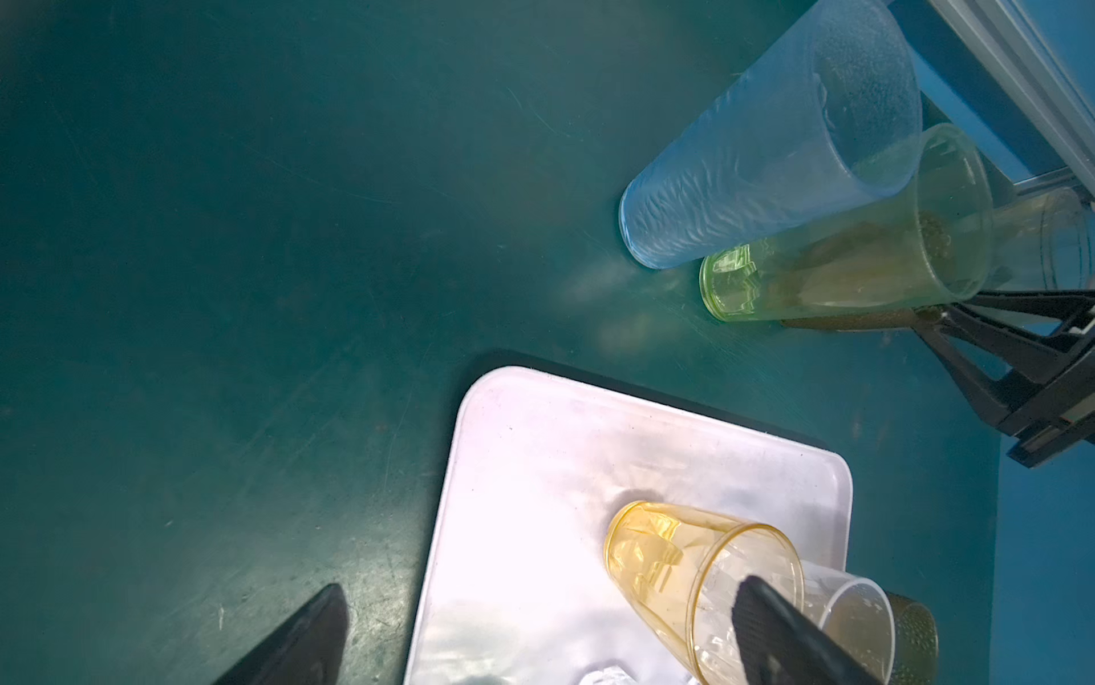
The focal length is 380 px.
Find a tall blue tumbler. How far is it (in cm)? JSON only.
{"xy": [804, 144], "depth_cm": 15.6}
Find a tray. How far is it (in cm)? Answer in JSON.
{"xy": [564, 448], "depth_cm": 25.3}
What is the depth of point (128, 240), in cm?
17.1
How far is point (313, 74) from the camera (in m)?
0.202
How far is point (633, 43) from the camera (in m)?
0.286
